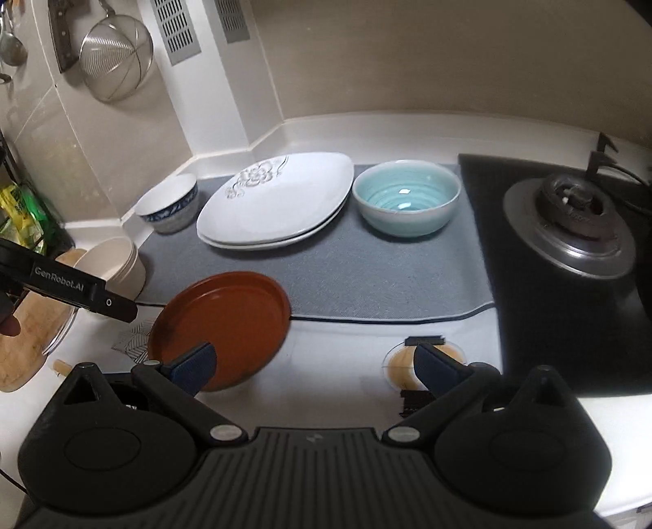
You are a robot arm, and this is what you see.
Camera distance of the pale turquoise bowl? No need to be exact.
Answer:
36 cm
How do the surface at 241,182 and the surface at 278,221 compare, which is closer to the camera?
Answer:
The surface at 278,221
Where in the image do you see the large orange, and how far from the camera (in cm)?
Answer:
I can't spot any large orange.
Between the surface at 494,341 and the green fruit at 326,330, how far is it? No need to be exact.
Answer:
I'd need a view that shows the green fruit, and this one doesn't.
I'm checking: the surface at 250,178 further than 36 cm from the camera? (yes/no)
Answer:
Yes
